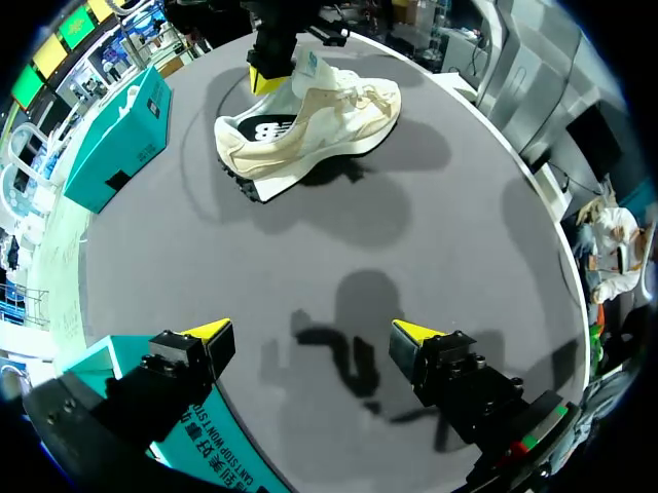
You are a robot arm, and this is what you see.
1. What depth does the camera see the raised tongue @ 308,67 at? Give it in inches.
Approximately 6.7 in
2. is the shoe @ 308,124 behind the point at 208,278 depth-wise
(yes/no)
No
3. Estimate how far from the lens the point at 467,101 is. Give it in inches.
Approximately 12.7 in
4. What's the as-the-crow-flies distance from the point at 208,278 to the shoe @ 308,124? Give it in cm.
Approximately 23.3 cm
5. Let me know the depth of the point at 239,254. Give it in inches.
Approximately 10.6 in
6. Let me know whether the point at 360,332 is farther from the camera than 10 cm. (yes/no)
Yes
